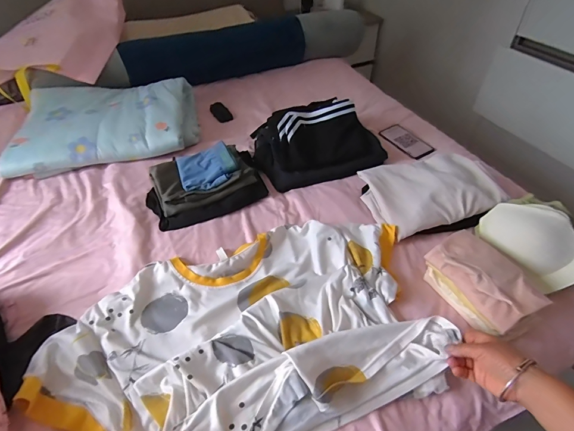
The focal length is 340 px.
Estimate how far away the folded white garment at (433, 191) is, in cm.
81.2
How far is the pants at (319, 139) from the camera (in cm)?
93.6
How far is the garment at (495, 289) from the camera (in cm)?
63.4
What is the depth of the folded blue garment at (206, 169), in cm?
85.1
